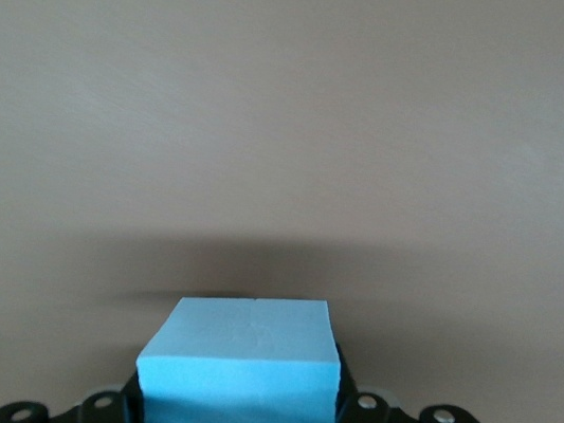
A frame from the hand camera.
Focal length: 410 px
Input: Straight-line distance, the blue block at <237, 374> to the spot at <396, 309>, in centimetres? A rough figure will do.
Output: ~12cm
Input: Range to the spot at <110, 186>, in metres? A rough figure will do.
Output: ~0.18m
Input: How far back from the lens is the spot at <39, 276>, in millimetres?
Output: ~177mm
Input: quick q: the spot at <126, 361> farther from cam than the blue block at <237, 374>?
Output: yes
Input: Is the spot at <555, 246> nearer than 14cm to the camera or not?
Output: no
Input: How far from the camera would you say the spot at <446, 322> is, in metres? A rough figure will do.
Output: ~0.22m
